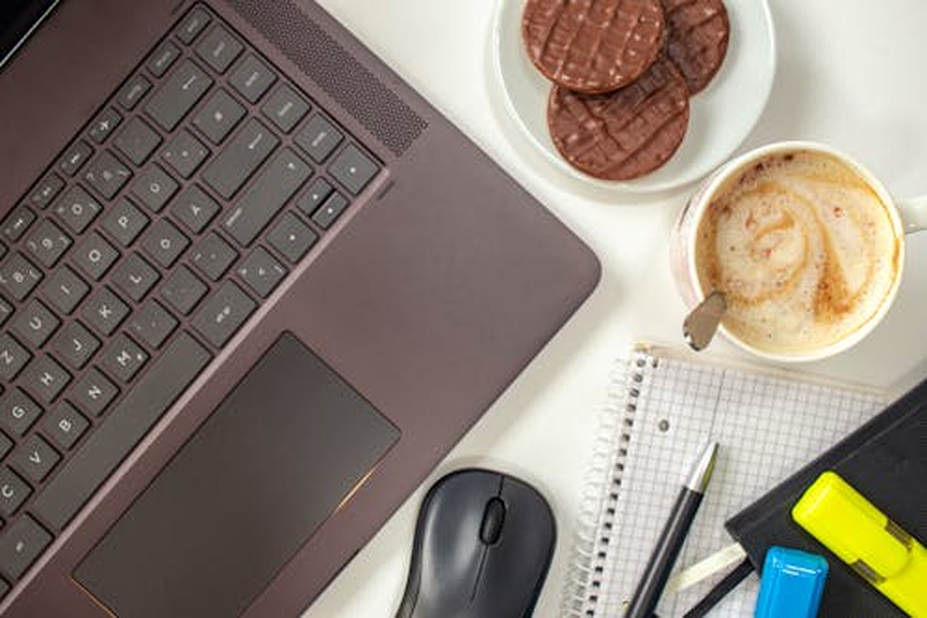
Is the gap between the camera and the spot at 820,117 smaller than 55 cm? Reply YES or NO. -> NO
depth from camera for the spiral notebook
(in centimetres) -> Roughly 69.2 cm
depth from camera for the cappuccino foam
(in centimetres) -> Roughly 65.5 cm
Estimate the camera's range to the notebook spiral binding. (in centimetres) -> Roughly 69.1 cm
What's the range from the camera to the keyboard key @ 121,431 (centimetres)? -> Roughly 63.5 cm
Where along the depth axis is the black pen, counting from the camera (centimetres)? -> Roughly 68.1 cm
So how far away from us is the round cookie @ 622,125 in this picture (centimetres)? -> Roughly 65.4 cm
